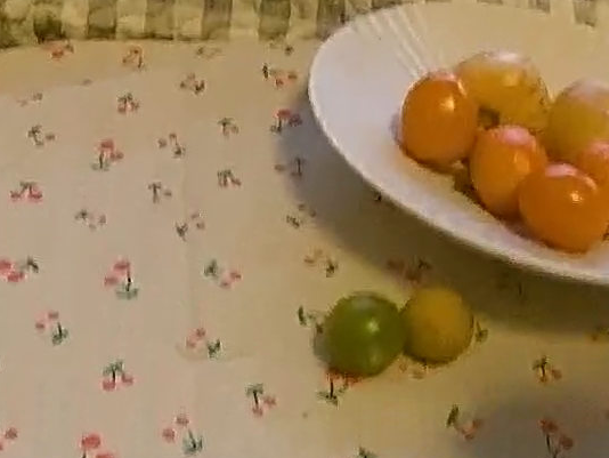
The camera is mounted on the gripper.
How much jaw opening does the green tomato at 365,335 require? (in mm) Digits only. 28
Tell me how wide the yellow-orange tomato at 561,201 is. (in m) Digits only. 0.036
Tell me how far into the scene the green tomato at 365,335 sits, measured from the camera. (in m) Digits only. 0.283
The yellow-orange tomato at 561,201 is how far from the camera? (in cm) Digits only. 31.1
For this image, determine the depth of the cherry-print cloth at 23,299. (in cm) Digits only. 29.2
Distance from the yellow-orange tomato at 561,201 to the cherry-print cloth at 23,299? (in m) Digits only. 0.201
